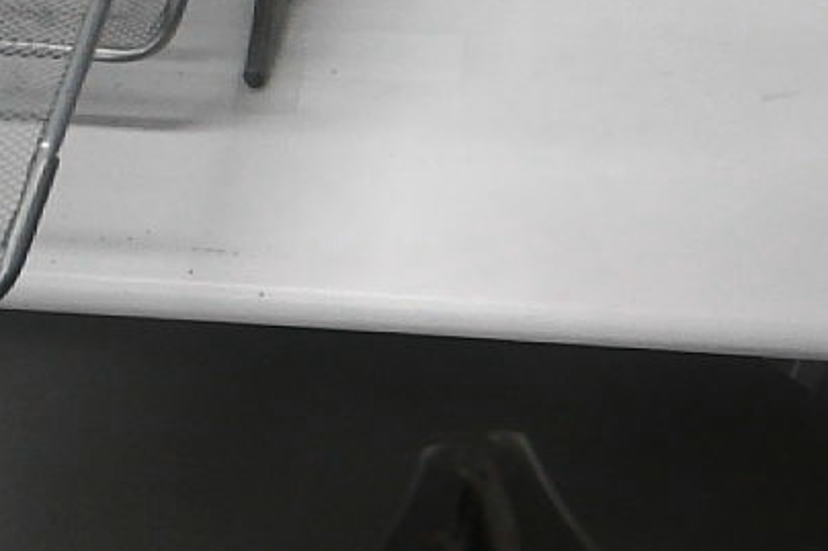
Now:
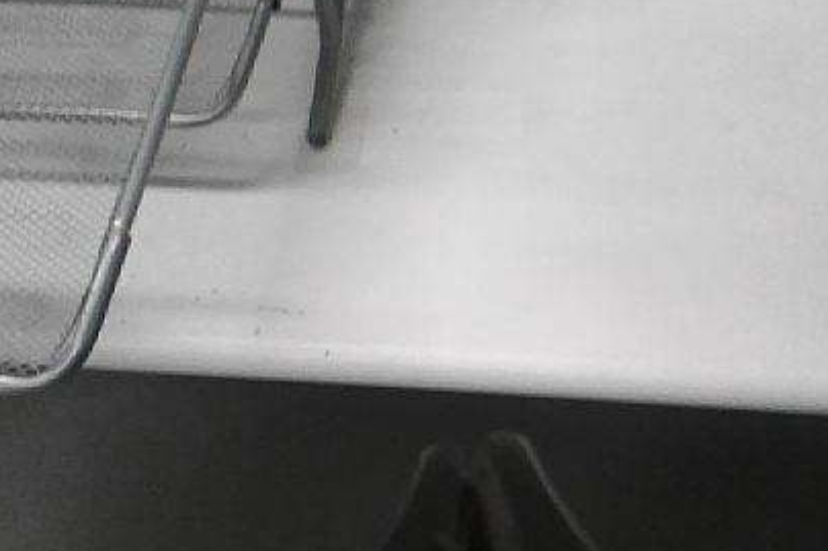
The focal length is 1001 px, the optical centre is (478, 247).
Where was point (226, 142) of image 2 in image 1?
[160, 81]
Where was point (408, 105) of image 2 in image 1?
[348, 47]
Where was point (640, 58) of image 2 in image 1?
[582, 6]
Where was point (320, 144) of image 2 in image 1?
[257, 84]
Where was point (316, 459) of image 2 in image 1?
[254, 419]
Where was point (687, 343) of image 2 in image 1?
[622, 285]
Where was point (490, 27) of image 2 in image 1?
out of view
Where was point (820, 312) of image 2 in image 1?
[752, 257]
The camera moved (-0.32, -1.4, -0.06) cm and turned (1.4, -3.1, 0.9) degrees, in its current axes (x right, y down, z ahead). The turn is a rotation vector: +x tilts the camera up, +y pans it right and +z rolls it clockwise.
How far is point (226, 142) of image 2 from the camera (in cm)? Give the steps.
Match in image 1: (160, 81)
Lens distortion: small
Corrected for the turn = (160, 81) rotated by (-1.4, 3.1, -0.9) degrees = (217, 113)
Shift in y = 113 − 142 = -29 px
Pixels from centre = 113 − 247 = -134 px
Depth = (focal length × move down − pixels from centre × move ahead) / shift = (1001 × (-1.4) − (-134) × (-0.06)) / (-29) = (-1401.4 − 8.04) / (-29) = -1409.44 / (-29) = 48.6 cm
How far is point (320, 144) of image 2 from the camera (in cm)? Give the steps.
Match in image 1: (257, 84)
Lens distortion: small
Corrected for the turn = (257, 84) rotated by (-1.4, 3.1, -0.9) degrees = (312, 114)
Shift in y = 114 − 144 = -30 px
Pixels from centre = 114 − 247 = -133 px
Depth = (focal length × move down − pixels from centre × move ahead) / shift = (1001 × (-1.4) − (-133) × (-0.06)) / (-30) = (-1401.4 − 7.98) / (-30) = -1409.38 / (-30) = 47.0 cm
